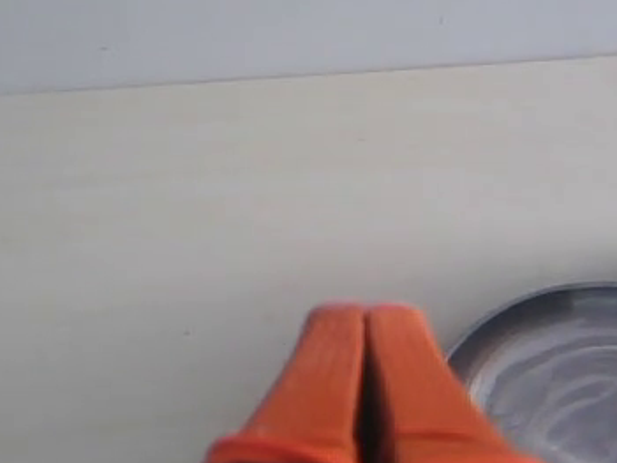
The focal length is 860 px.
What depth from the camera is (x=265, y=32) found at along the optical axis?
63.1 centimetres

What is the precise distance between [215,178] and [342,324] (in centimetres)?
47.9

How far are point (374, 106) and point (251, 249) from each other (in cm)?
16.8

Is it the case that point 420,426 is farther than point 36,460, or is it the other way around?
point 36,460

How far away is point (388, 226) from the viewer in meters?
0.554

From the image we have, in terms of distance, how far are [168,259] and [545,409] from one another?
9.17 inches

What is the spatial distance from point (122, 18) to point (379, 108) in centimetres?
19.5

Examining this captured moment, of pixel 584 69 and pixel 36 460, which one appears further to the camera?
pixel 584 69

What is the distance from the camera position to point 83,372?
47.7cm

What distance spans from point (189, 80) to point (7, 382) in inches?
10.63

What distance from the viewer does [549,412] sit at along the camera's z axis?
0.454 meters

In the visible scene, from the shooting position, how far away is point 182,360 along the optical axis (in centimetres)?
48.2

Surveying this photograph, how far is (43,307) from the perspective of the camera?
1.660ft

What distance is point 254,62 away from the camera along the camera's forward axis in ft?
2.131

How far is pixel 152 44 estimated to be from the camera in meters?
0.625

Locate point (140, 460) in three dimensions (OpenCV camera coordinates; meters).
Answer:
(-0.081, 0.110, 0.442)

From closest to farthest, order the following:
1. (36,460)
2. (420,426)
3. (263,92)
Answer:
(420,426)
(36,460)
(263,92)

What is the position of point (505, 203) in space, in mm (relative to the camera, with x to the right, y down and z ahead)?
(131, -18, 571)

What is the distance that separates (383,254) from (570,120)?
202 millimetres

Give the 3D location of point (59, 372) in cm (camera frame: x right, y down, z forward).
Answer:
(-13.0, 7.3, 47.7)

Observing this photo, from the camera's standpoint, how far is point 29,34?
604mm

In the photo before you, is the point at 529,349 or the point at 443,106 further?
the point at 443,106

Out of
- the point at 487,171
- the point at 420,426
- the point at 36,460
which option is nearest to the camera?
the point at 420,426
